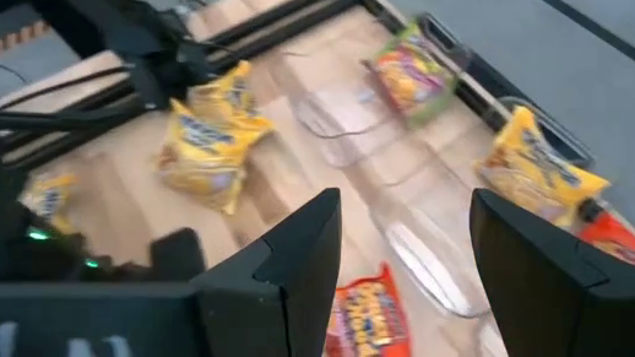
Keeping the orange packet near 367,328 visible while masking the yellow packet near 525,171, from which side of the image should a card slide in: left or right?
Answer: right
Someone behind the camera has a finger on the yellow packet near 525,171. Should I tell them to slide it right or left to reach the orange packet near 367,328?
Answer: left
